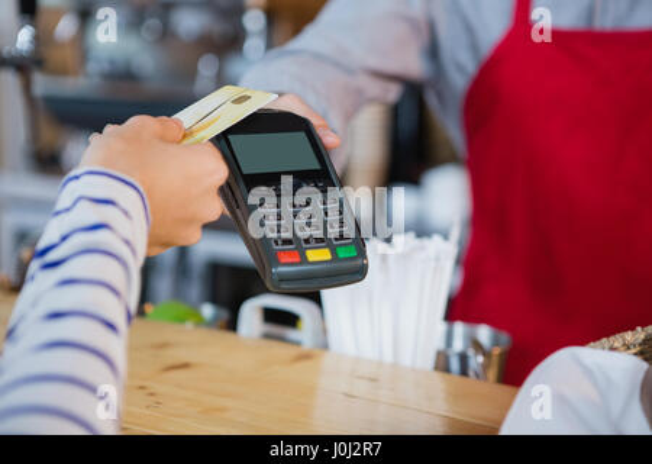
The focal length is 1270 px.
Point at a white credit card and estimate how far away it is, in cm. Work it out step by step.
Location: (220, 112)
Opposite edges: (186, 128), (273, 93)
Apparent size = √((273 − 186)² + (128 − 93)²) = 94 px
True size ≈ 7.1 cm
Depth = focal length × true size ÷ apparent size = 1270 × 7.1 ÷ 94 = 95.9 cm
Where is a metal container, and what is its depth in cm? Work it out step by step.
Location: (473, 351)
Opposite edges: (439, 344), (506, 357)
Apparent size = √((506 − 439)² + (357 − 344)²) = 68 px
True size ≈ 6.6 cm
Depth = focal length × true size ÷ apparent size = 1270 × 6.6 ÷ 68 = 123.3 cm
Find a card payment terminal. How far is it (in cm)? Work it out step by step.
Location: (290, 205)
Opposite edges: (248, 116), (329, 286)
Apparent size = √((329 − 248)² + (286 − 116)²) = 188 px
True size ≈ 14.1 cm
Depth = focal length × true size ÷ apparent size = 1270 × 14.1 ÷ 188 = 95.2 cm
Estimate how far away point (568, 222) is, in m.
1.47
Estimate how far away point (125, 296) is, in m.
0.76
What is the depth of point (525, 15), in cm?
147.5
